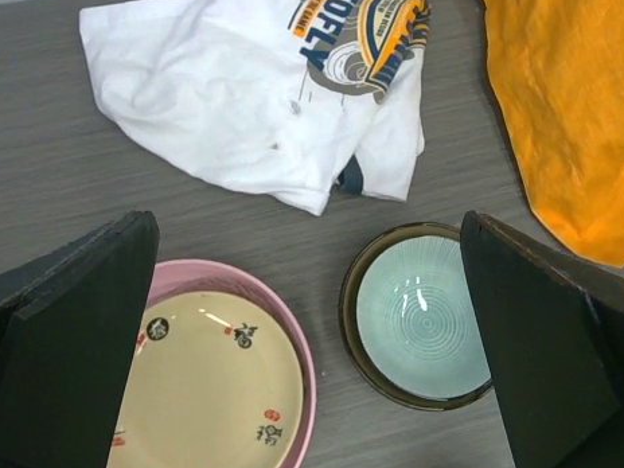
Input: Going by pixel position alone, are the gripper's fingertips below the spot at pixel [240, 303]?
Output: no
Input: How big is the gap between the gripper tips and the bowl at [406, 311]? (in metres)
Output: 0.267
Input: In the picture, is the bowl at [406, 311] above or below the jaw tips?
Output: below
